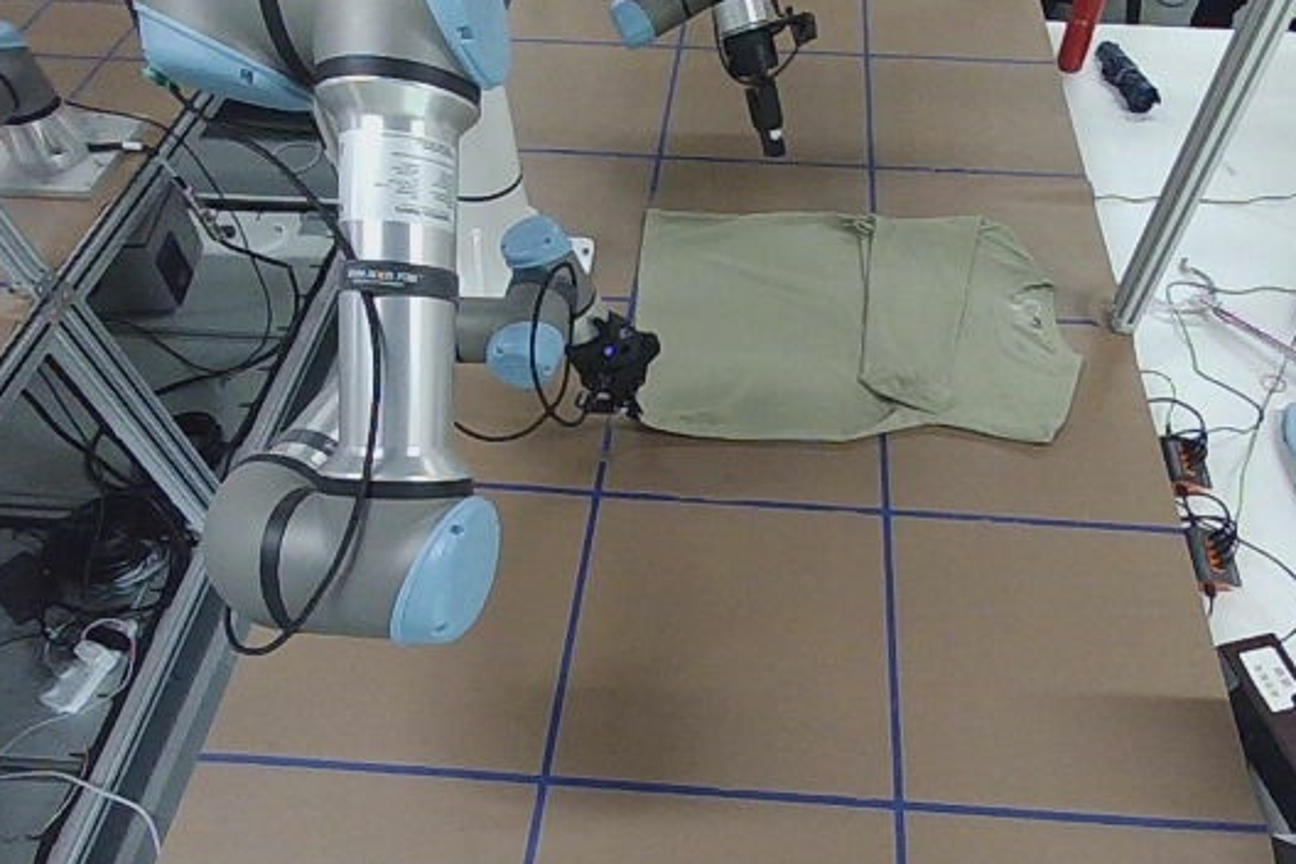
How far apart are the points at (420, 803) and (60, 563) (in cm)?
151.9
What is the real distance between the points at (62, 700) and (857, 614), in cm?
168.7
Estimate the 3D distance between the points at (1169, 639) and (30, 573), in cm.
227.6
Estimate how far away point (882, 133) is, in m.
1.773
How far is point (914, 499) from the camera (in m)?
1.252
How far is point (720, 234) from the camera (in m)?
1.569
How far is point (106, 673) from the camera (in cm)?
186.6
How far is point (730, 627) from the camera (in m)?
1.136
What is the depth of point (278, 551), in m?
0.671
